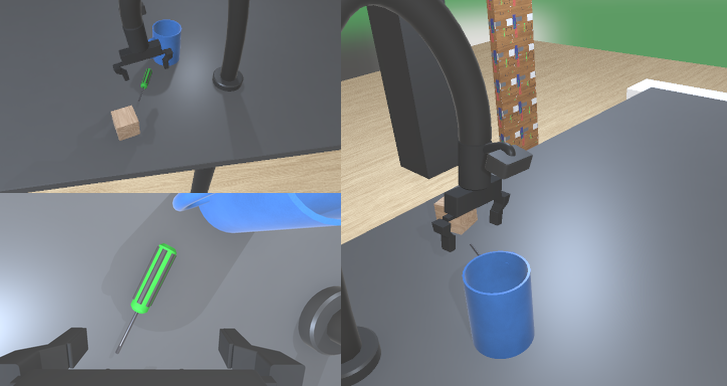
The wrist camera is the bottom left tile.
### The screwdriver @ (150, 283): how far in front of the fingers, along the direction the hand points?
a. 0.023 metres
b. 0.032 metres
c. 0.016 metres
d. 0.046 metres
d.

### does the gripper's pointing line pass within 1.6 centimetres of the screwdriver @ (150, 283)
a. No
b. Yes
a.

